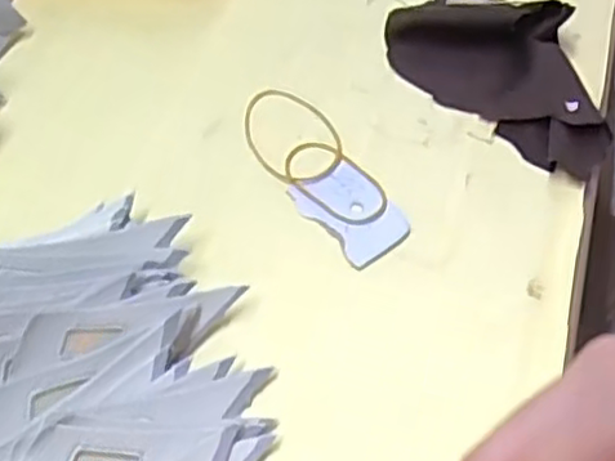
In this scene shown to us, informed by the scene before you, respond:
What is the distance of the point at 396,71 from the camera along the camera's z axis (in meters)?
0.429

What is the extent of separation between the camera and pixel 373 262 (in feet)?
1.172

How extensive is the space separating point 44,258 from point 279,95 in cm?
15.0

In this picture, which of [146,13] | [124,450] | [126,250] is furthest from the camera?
[146,13]

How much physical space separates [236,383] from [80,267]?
0.076 metres

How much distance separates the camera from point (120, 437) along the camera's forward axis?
28.2 centimetres

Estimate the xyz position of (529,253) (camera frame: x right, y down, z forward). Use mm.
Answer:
(98, 10, 359)

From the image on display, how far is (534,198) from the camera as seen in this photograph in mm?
380

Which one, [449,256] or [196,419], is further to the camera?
[449,256]

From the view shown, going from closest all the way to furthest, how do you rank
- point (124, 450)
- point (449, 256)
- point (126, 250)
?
point (124, 450) → point (126, 250) → point (449, 256)

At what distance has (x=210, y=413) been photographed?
304 mm

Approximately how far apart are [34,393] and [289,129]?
176 mm

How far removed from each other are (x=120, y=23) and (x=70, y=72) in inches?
1.80

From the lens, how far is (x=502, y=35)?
0.429 metres

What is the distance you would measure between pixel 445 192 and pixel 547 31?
0.112 metres

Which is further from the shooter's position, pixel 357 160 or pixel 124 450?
pixel 357 160

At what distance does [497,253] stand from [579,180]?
0.199ft

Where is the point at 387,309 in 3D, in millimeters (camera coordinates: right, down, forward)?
(34, 34, 345)

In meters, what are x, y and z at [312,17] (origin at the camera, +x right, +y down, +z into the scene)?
(0.003, -0.119, 0.453)

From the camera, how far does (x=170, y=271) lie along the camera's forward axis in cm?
32.7

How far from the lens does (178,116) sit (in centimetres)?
40.4

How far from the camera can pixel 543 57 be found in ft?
1.377

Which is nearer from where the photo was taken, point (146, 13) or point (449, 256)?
point (449, 256)
